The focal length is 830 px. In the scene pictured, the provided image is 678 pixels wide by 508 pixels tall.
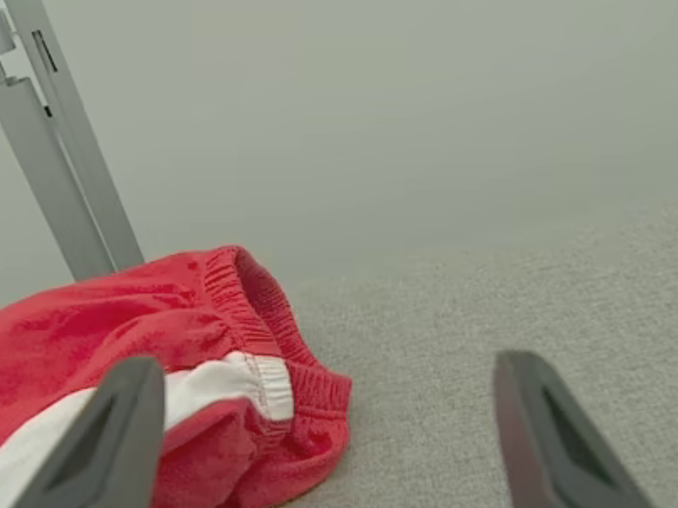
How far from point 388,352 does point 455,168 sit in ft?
1.329

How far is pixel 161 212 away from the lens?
2.495ft

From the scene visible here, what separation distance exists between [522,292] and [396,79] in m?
0.364

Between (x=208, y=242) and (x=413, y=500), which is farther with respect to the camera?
(x=208, y=242)

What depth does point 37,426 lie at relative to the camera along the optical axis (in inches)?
9.12

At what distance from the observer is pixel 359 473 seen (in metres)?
0.295

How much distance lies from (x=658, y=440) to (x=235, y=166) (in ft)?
1.725

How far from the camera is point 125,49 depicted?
2.299ft

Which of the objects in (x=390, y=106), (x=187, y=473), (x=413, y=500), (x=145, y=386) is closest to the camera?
(x=145, y=386)

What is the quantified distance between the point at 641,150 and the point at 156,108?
421 millimetres

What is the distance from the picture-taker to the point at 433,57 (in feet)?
2.317

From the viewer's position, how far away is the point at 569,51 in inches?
27.75

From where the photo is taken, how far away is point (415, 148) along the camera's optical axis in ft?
2.417

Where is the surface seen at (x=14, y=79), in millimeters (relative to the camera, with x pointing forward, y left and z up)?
(710, 277, 149)

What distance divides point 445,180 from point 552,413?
659mm

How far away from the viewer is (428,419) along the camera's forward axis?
1.028 ft

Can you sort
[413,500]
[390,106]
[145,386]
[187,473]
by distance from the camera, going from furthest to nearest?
[390,106]
[413,500]
[187,473]
[145,386]

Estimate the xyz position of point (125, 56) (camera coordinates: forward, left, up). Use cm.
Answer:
(70.3, 17.9, 16.6)

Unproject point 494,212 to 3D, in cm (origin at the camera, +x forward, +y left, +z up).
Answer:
(75.9, -14.1, 3.6)

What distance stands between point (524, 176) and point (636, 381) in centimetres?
45.8

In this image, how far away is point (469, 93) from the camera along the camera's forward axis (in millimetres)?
718

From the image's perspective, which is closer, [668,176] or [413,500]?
[413,500]
